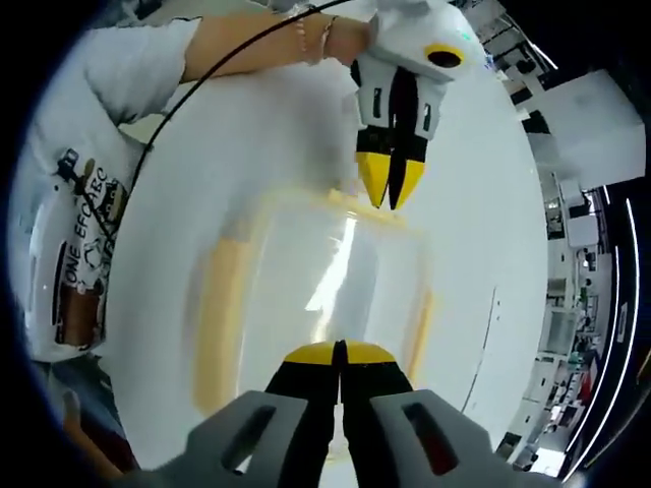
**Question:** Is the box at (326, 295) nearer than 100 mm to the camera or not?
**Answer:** No.

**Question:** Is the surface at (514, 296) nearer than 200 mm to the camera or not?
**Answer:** No.

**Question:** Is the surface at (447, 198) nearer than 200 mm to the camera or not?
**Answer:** No.

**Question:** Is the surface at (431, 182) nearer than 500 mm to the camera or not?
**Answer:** Yes.

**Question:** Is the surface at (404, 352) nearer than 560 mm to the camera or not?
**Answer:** Yes.

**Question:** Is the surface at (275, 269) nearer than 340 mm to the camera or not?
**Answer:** Yes.

